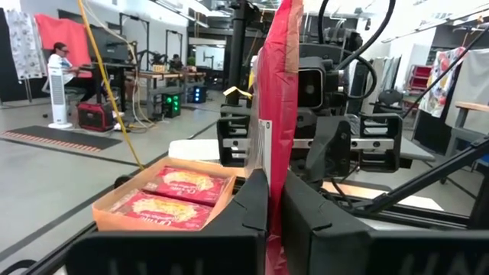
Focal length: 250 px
Question: Up or down, and how much, to bring the fingers in line with the popcorn bag near (x=276, y=66) in the wrist camera picture? Write numbers in words.
Answer: up two inches

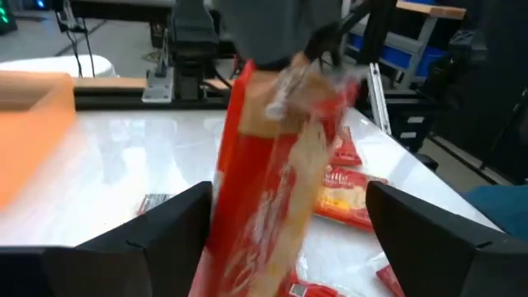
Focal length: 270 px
Question: Up or down, and how much, to bring the fingers in line with the popcorn bag near (x=277, y=148) in the wrist camera picture? Write numbers in words.
Answer: up one inch

